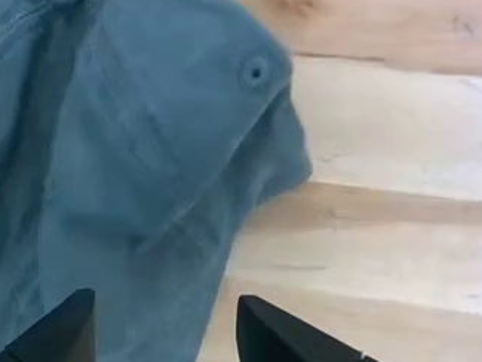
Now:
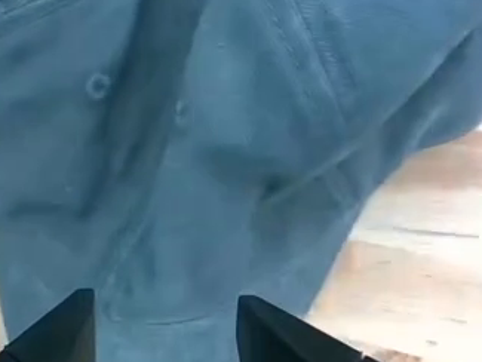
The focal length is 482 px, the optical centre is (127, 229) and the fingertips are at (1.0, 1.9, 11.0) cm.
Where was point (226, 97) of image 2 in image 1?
[80, 174]
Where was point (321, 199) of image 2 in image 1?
[187, 246]
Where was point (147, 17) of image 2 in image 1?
[30, 104]
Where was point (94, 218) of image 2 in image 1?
out of view
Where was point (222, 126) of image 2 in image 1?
[79, 198]
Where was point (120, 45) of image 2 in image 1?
[6, 129]
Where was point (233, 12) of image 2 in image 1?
[80, 109]
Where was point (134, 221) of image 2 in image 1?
[30, 276]
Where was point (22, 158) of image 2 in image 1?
out of view
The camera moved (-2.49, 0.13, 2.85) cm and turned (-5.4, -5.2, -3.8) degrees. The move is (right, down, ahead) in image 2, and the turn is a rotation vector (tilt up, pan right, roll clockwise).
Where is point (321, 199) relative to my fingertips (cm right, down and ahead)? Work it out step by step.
In image 1: (187, 246)
Lens distortion: small
With the camera's turn undone = (187, 246) rotated by (5.4, 5.2, 3.8) degrees = (232, 206)
Parallax in x = 232 - 321 = -89 px
Pixels from centre = 232 - 127 = 105 px
Depth = (focal length * move right - pixels from centre * move ahead) / parallax = (482 * (-2.49) - 105 * 2.85) / (-89) = (-1200.18 - 299.25) / (-89) = -1499.43 / (-89) = 16.8 cm
Right of the camera = (x - centre x) * depth / focal length = (321 - 127) * 16.8 / 482 = 6.8 cm
Down from the camera = (y - centre y) * depth / focal length = (199 - 229) * 16.8 / 482 = -1.0 cm
From the fingertips = (right, down, depth) - fingertips = (6.8, -1.0, 16.8) - (1.0, 1.9, 11.0) = (5.8, -2.9, 5.8) cm
Between the fingers? no
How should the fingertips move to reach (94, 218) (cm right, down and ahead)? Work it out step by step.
In image 1: out of view, so can't triangulate
Depth ~ 18.3 cm
Right of the camera = (x - centre x) * depth / focal length = (94 - 127) * 18.3 / 482 = -1.3 cm
Down from the camera = (y - centre y) * depth / focal length = (218 - 229) * 18.3 / 482 = -0.4 cm
From the fingertips = (right, down, depth) - fingertips = (-1.3, -0.4, 18.3) - (1.0, 1.9, 11.0) = (-2.3, -2.3, 7.3) cm
Between the fingers? no
